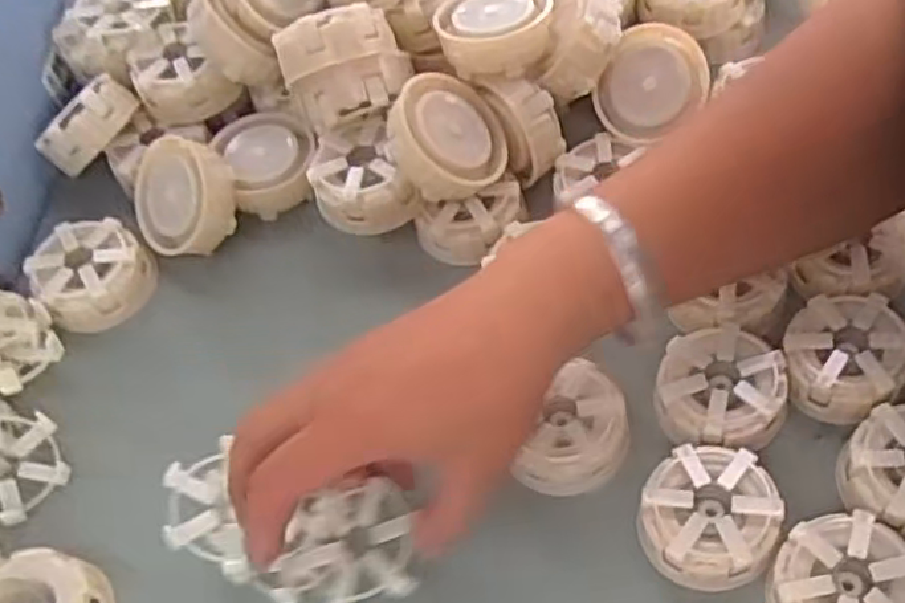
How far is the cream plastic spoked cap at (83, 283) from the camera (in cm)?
48.1
